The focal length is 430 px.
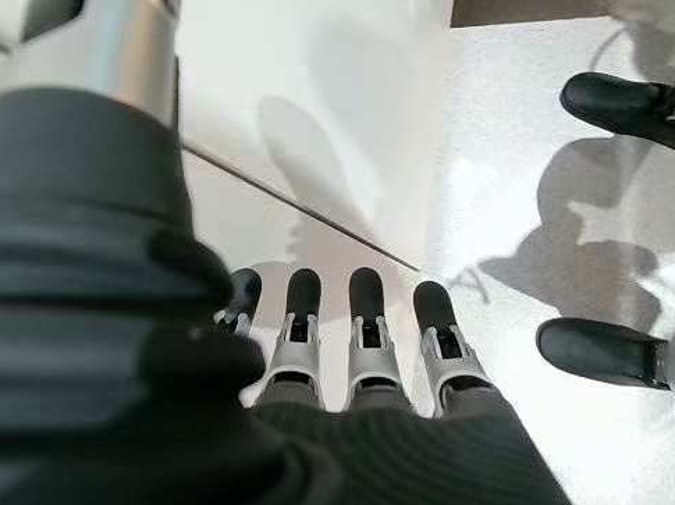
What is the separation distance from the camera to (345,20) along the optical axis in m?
0.25

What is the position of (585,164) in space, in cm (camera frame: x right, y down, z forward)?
(33.4, -12.1, 60.2)

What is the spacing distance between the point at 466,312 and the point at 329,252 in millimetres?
404

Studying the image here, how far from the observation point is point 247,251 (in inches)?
7.06

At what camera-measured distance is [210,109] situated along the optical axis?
0.14m

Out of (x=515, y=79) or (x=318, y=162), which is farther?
(x=515, y=79)

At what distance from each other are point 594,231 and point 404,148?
33.3 cm

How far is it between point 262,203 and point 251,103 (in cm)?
4.3

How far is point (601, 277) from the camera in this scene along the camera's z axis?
0.59 m

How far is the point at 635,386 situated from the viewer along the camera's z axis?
546 mm

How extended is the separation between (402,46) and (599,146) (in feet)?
1.23

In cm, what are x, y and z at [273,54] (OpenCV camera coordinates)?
(-2.7, -8.5, 17.7)

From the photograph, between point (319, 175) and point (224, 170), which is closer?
point (224, 170)

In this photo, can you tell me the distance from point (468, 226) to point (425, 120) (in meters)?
0.19

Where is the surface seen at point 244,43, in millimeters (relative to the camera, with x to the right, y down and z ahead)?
(-36, -80, 158)

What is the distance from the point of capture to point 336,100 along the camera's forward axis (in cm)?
24.7

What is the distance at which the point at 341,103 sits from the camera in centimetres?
25.5

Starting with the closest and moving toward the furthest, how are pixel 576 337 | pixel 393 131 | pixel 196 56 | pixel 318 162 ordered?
pixel 196 56 < pixel 318 162 < pixel 393 131 < pixel 576 337

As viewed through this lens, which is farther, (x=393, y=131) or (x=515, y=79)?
(x=515, y=79)

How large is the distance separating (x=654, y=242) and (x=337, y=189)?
1.661 feet

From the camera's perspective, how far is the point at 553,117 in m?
0.62

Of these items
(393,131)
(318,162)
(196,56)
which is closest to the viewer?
(196,56)

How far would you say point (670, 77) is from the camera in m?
0.58
